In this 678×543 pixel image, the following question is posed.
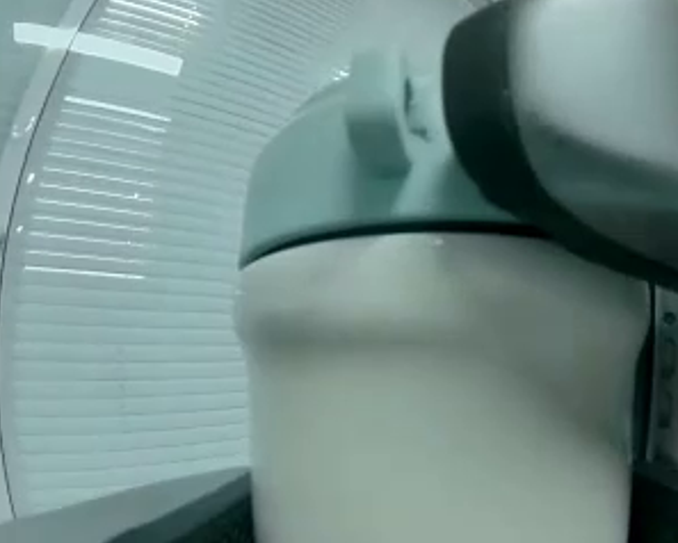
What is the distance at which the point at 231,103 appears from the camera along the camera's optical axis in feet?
1.80

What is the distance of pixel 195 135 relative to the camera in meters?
0.51

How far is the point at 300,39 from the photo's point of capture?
0.63 m

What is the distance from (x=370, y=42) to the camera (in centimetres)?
73.2

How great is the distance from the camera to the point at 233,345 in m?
0.50

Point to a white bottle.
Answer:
[439,523]

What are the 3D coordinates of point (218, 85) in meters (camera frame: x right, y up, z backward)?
(-0.206, 0.299, -0.541)

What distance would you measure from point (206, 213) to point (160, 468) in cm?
35.3

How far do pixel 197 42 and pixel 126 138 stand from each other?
208 mm

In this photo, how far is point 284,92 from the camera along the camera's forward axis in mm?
602

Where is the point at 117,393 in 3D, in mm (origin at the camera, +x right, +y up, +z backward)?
(-287, -145, -408)

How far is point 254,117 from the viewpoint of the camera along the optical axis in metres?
0.57

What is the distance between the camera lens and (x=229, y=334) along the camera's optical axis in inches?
19.60
